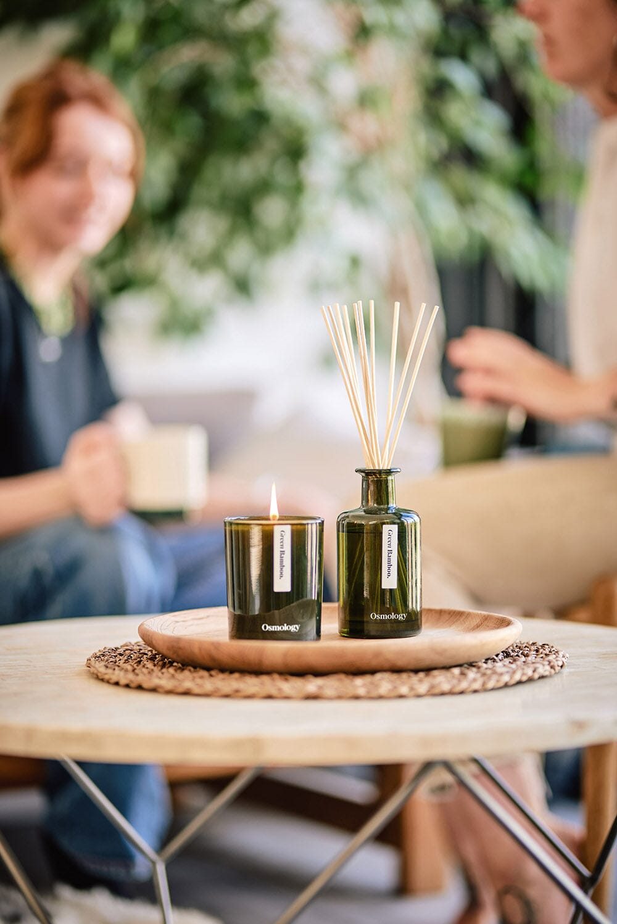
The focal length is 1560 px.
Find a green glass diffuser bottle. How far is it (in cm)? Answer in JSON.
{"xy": [379, 563], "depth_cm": 128.9}
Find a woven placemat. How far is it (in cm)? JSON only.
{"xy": [322, 686], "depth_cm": 116.2}
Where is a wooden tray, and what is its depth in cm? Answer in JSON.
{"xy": [331, 647], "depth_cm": 119.1}
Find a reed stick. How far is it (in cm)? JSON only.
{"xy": [369, 375], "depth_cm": 133.9}
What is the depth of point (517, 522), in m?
1.955
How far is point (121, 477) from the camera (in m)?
1.975
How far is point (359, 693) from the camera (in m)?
1.147
